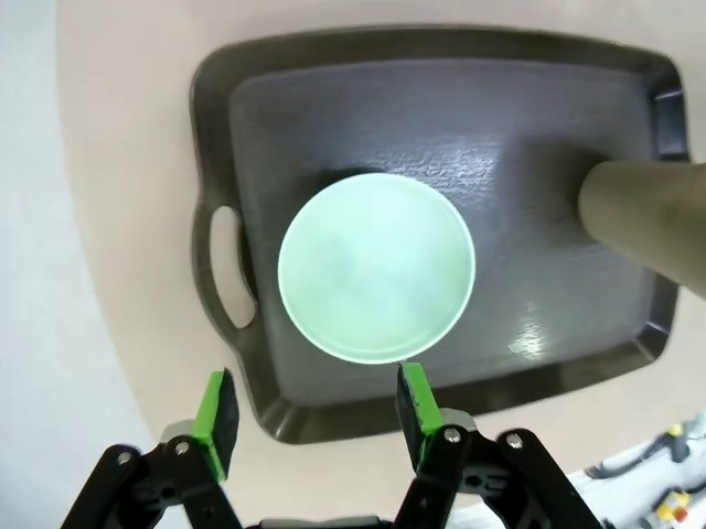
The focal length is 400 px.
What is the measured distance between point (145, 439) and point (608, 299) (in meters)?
0.45

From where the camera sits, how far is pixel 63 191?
255mm

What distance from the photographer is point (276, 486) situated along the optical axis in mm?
342

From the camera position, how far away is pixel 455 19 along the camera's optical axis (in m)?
0.23

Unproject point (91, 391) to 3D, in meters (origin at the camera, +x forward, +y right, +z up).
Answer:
(0.305, -0.232, -0.109)

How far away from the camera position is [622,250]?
23.9 cm

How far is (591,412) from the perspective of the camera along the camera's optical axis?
346 millimetres

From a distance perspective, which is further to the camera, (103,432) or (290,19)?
(103,432)

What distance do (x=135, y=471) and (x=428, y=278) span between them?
0.19m

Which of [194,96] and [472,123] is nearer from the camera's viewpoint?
[194,96]

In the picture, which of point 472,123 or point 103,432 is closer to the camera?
point 472,123

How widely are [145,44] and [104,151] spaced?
8.3 centimetres

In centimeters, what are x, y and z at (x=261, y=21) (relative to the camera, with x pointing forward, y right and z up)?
(22.9, -5.6, 16.9)

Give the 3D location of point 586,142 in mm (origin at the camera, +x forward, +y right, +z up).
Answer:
(262, 189, 102)

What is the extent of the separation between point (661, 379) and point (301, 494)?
0.41 meters

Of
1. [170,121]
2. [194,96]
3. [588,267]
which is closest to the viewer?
[194,96]

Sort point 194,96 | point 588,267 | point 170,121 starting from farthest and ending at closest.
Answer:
point 588,267
point 170,121
point 194,96

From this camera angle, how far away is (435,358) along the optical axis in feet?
1.00

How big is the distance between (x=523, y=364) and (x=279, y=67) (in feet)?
0.98

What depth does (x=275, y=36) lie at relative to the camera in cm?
21.3

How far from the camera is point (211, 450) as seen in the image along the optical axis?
0.10 meters

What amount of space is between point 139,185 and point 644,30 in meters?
0.44

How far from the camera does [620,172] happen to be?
22.8cm
